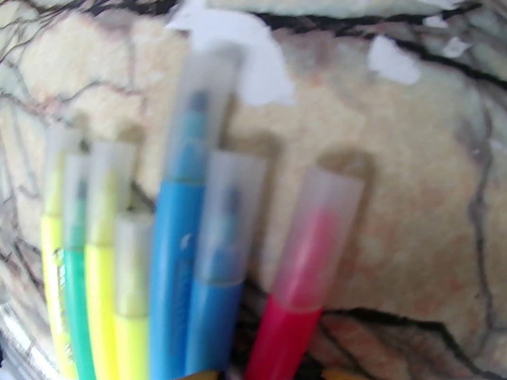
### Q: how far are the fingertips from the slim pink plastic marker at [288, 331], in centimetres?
About 1.8 cm.

